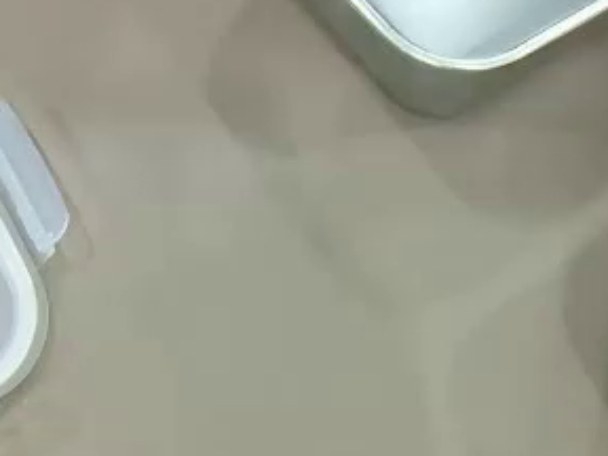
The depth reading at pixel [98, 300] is 25.7 centimetres.
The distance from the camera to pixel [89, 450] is 24.3 centimetres.
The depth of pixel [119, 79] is 28.0 centimetres.
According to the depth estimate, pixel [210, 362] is 25.1 centimetres from the camera.
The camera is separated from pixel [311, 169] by 26.9 centimetres.
